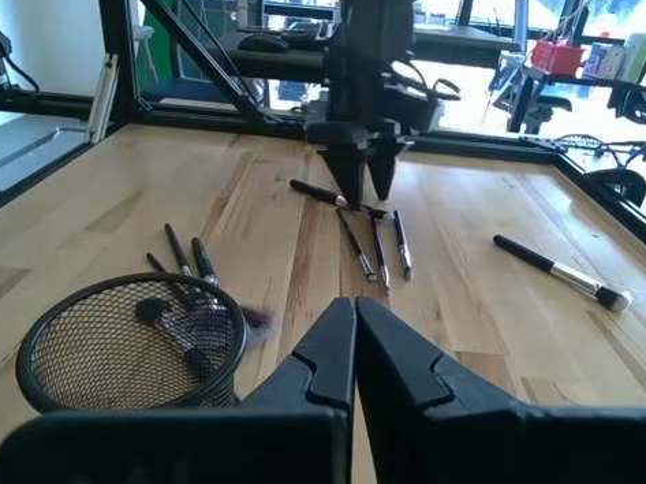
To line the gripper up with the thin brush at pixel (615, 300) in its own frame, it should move 26 centimeters right and 14 centimeters down.
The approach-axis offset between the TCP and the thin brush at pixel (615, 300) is 25 centimeters.
